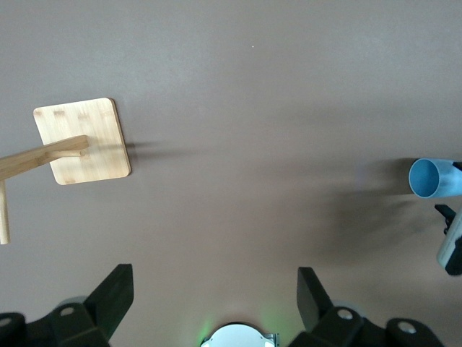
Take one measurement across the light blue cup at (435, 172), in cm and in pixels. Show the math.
Physical size: about 7.0 cm
Edges: (435, 158), (435, 196)
Size in the image = 196 - 158 = 38 px
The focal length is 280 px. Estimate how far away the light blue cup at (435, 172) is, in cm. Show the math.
Distance from the camera = focal length * physical size / size in the image = 280 * 7.0 / 38 = 51.6 cm
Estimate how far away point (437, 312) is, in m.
0.68
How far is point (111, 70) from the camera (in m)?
0.53
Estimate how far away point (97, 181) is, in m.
0.59
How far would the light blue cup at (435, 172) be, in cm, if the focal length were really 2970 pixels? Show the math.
Distance from the camera = focal length * physical size / size in the image = 2970 * 7.0 / 38 = 547.1 cm
